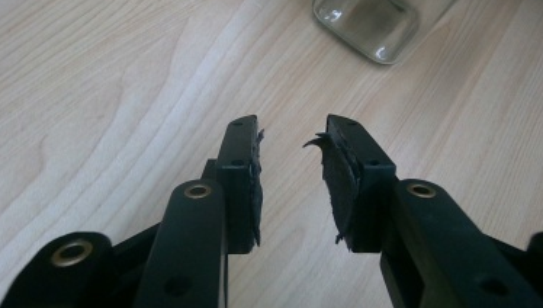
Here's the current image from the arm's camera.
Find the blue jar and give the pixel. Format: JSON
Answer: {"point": null}
At what distance from the camera does the jar appear, in cm? Roughly is fine. Format: JSON
Answer: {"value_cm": 22}
